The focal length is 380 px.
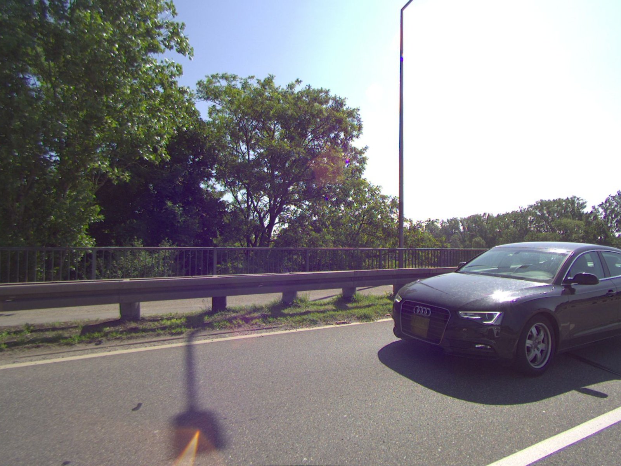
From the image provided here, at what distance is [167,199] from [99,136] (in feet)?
10.9

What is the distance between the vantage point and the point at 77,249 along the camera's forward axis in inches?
322

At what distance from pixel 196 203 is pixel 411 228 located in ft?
24.5

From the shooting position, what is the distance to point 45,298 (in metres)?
4.79

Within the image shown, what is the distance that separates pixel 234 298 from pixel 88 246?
10.3ft

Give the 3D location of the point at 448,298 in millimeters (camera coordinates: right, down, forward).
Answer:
(1882, 851, 5246)

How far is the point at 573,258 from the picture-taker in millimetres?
7026

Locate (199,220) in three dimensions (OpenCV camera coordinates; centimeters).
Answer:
(-373, -41, 1282)

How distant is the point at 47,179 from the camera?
7.58 m

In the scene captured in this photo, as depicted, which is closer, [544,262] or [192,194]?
[544,262]

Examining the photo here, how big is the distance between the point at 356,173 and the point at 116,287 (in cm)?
1166

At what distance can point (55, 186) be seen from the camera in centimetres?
792

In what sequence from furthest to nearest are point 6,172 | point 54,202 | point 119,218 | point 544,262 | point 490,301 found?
point 119,218 > point 54,202 > point 6,172 > point 544,262 > point 490,301

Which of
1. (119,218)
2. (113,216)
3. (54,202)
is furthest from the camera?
(113,216)

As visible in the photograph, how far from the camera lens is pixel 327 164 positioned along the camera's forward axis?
1252 cm

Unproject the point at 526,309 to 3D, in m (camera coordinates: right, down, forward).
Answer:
(2.47, 0.84, 4.41)

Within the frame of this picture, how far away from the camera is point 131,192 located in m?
11.6

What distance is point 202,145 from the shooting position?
1265cm

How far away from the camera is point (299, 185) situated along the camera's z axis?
14.2 metres

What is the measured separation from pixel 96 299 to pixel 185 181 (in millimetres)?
7588

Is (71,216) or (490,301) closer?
(490,301)

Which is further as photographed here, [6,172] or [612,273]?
[6,172]

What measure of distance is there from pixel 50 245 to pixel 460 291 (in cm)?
801
